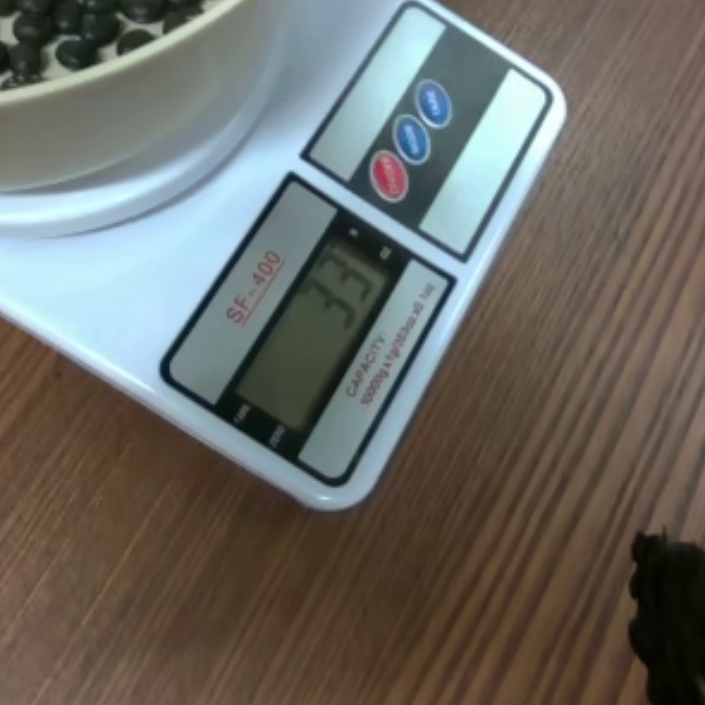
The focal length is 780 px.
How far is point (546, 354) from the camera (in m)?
0.23
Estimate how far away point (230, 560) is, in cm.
20.4
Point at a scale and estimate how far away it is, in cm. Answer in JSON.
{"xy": [247, 273], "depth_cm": 20.7}
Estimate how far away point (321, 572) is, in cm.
20.6
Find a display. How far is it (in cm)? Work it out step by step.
Pixel: (295, 369)
Endpoints: (269, 413), (362, 254)
Apparent size = √((362 − 269)² + (413 − 254)²) = 184 px
True size ≈ 5.1 cm
Distance = focal length × true size ÷ apparent size = 780 × 5.1 ÷ 184 = 21.6 cm
